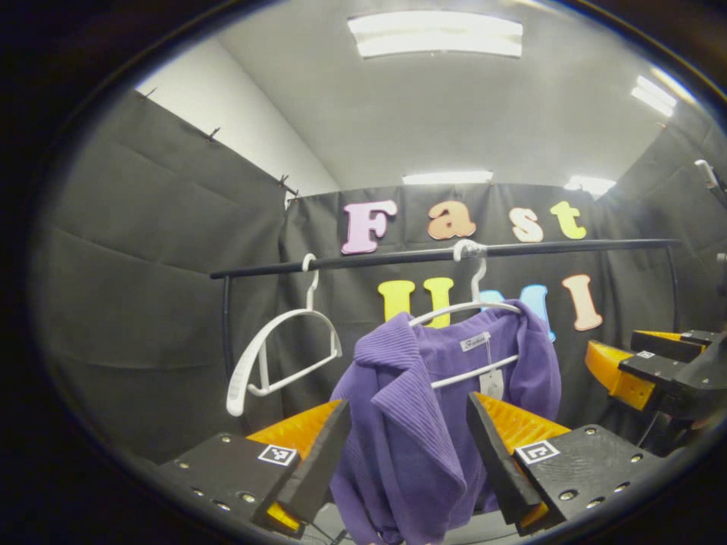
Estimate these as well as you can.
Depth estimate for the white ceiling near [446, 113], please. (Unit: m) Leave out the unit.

1.754

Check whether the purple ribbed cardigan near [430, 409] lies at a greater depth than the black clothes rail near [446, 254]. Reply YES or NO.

NO

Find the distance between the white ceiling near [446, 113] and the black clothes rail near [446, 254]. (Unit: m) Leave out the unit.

2.320

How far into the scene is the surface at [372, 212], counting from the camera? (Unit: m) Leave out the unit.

1.274

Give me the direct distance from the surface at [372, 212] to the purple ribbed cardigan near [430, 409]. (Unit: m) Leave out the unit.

1.218

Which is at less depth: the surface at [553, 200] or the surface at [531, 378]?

surface at [531, 378]

